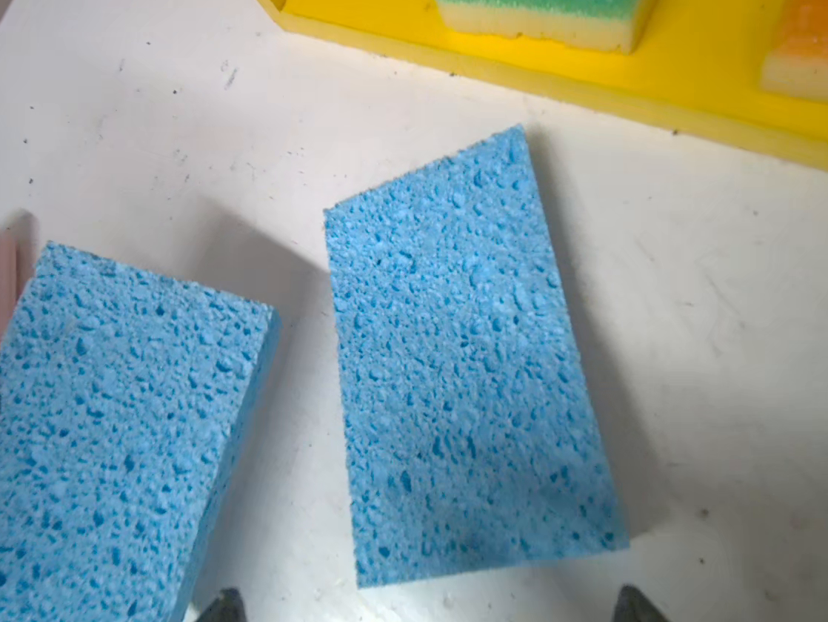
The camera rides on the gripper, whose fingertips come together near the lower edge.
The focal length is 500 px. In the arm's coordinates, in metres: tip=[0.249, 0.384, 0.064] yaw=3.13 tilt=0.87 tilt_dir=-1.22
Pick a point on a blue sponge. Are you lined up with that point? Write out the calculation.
Blue sponge: at (41, 598)
Where the gripper would land, going straight down: (499, 576)
Error right in the image ≈ -0.122 m
Error up in the image ≈ -0.005 m
Image right, in the arm's axes = (cos(yaw), sin(yaw)) = (cos(3.13), sin(3.13)) = (-1.000, 0.012)
Image up, in the arm's axes = (-sin(yaw), cos(yaw)) = (-0.012, -1.000)
Move = error right · image right + error up · image up = -0.122 · (-1.000, 0.012) + (-0.005) · (-0.012, -1.000) = (0.122, 0.004) m
Target = tip + move = (0.249, 0.384) + (0.122, 0.004) = (0.371, 0.388) m
Length of the move = √(0.122² + 0.004²) = 0.122 m
Lined up (within 0.02 m)? 0.122 ≥ 0.02, so no
